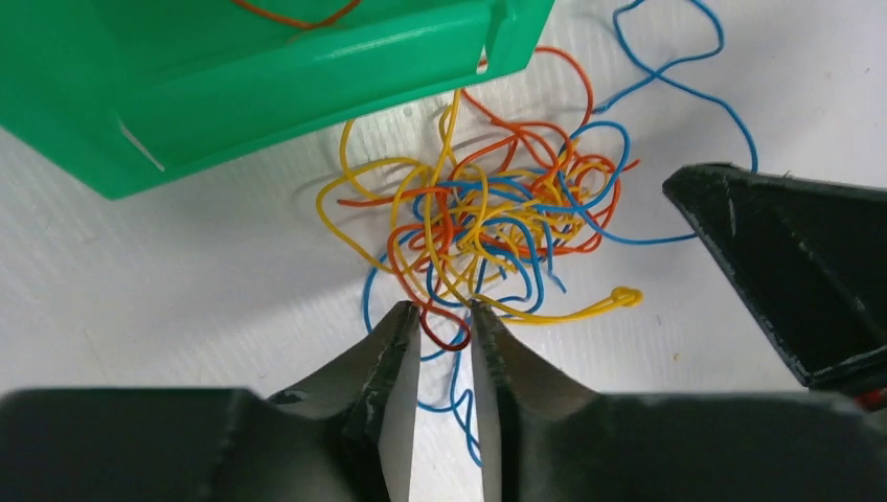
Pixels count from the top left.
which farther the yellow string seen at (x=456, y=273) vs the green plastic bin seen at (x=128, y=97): The yellow string.
